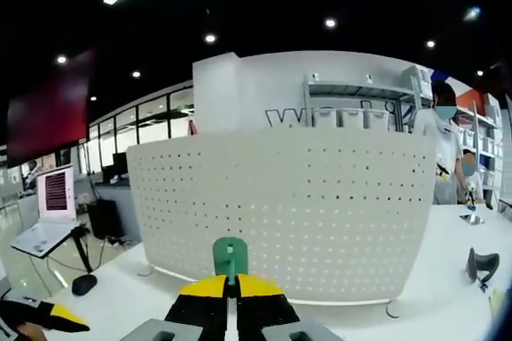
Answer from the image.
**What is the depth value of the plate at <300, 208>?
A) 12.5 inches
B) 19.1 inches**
A

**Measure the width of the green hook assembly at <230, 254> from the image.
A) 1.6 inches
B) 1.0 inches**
B

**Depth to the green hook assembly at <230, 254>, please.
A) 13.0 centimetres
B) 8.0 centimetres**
A

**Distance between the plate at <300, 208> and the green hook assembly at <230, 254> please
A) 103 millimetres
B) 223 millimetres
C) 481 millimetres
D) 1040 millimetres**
B

